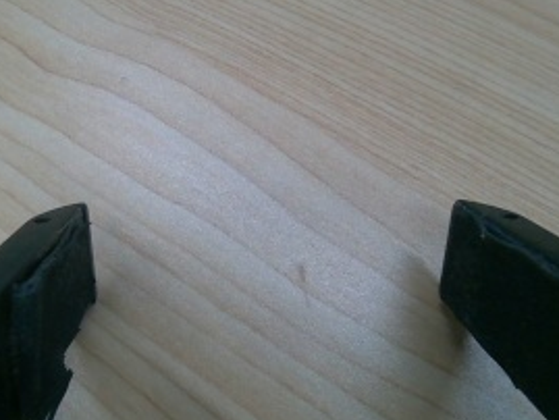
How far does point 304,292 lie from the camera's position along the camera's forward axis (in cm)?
10.4

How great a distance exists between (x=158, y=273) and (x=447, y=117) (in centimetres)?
9.0

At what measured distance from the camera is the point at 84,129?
0.387 feet

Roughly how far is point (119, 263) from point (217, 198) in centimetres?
2.8

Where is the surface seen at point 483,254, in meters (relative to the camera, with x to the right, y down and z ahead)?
(0.035, 0.008, 0.082)

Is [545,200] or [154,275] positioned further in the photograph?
[545,200]

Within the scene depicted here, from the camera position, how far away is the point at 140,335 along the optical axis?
9.5cm

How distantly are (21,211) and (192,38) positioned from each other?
73mm

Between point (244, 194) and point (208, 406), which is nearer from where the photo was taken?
point (208, 406)

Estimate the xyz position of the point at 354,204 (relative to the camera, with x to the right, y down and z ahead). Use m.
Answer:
(0.018, -0.001, 0.116)

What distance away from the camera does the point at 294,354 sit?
0.098 meters

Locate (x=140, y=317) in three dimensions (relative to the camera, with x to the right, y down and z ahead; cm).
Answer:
(-3.1, 2.4, 9.7)

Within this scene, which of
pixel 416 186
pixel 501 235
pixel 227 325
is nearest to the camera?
pixel 501 235

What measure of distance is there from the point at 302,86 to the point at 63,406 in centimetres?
10.1

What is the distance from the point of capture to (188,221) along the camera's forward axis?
0.358ft

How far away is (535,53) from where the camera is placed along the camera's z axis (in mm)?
148

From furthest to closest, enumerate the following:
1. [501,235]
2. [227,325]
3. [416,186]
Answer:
[416,186] > [227,325] > [501,235]

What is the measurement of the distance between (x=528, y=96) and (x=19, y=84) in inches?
5.85

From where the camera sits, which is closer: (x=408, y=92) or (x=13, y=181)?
(x=13, y=181)

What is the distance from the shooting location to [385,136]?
0.417ft

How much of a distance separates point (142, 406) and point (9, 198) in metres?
0.061

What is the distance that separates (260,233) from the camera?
0.110 meters

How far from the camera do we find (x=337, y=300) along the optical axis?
0.104 metres
